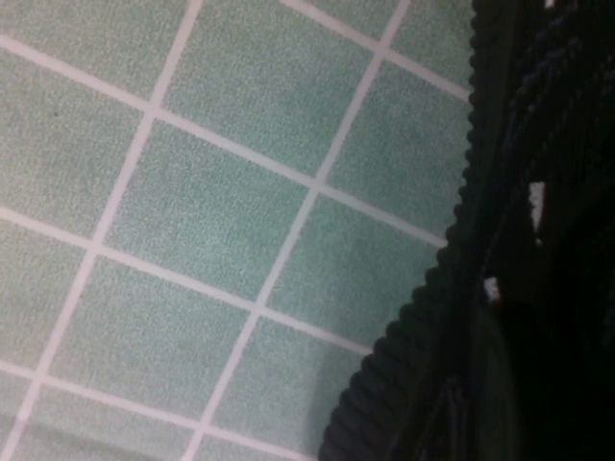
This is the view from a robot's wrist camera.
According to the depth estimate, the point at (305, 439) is 195 millimetres from the camera.
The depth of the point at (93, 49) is 157 millimetres.
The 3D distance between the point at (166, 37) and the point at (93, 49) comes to 19 millimetres.
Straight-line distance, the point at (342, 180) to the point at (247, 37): 48 millimetres.
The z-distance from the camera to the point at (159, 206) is 169 millimetres.
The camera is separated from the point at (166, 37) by 158 millimetres.
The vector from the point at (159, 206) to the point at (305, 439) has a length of 91 millimetres.
